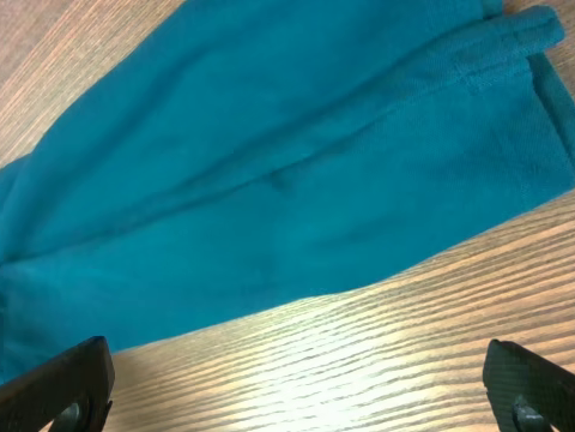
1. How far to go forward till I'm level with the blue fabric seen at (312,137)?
15.5cm
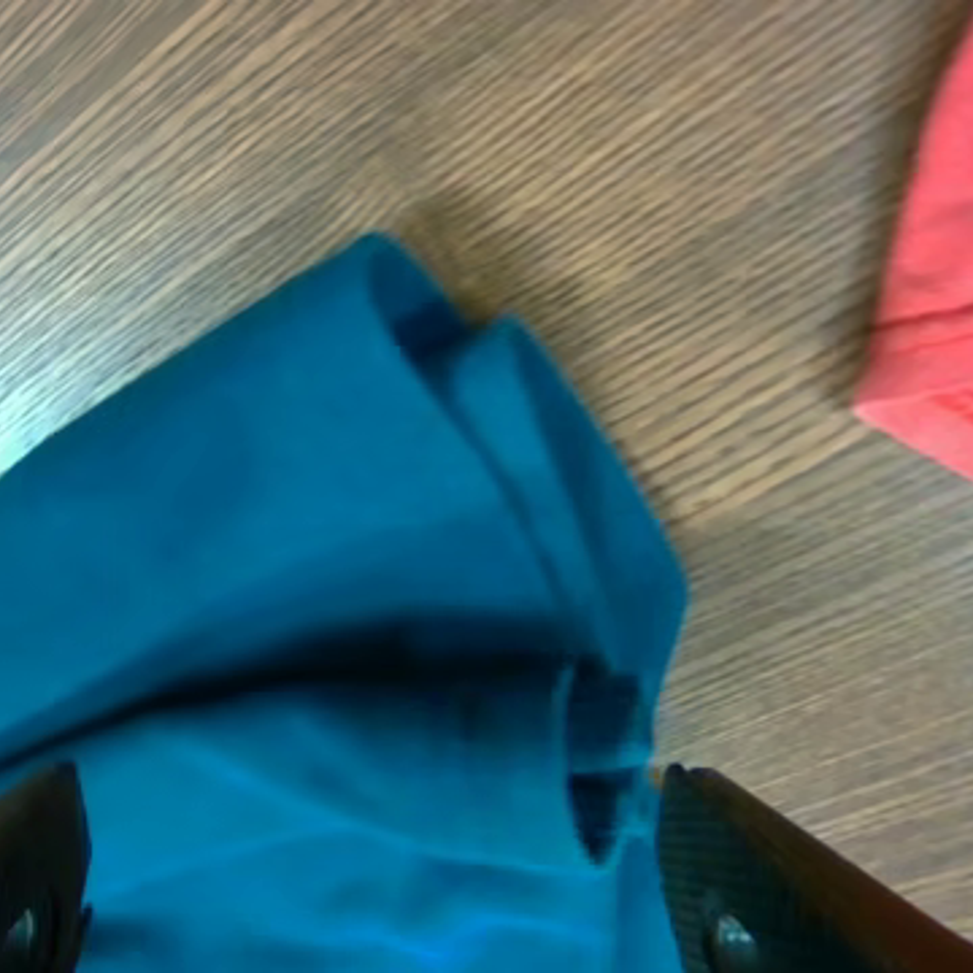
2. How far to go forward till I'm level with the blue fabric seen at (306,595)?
9.3cm
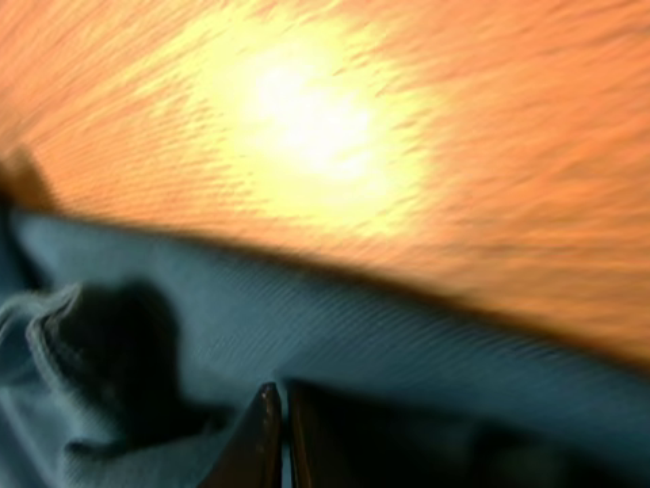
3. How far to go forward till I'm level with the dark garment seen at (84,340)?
2.2cm
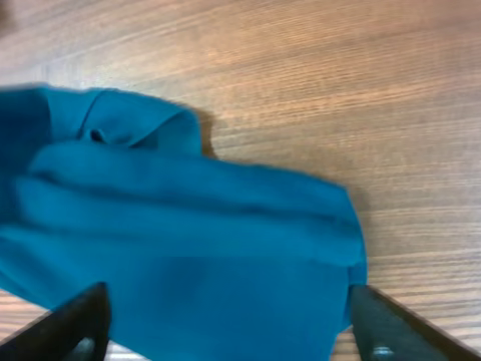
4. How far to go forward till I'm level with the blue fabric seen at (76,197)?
17.6cm
